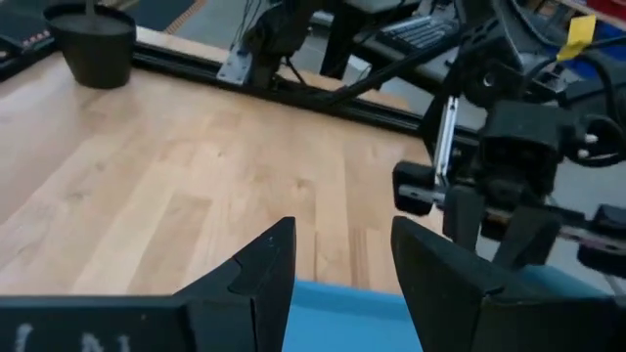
(1) Pick the farther one: the point at <321, 229> or the point at <468, 188>.
Solution: the point at <321, 229>
(2) What's the depth to the point at <74, 278>? Round it.
Solution: approximately 31 cm
(3) Is the point at <55, 275> nearer the camera than the point at <365, 203>, or is it the reverse?
Solution: the point at <55, 275>
(4) What distance is the point at <244, 328> from the camera at? Round it.
Solution: approximately 5 cm
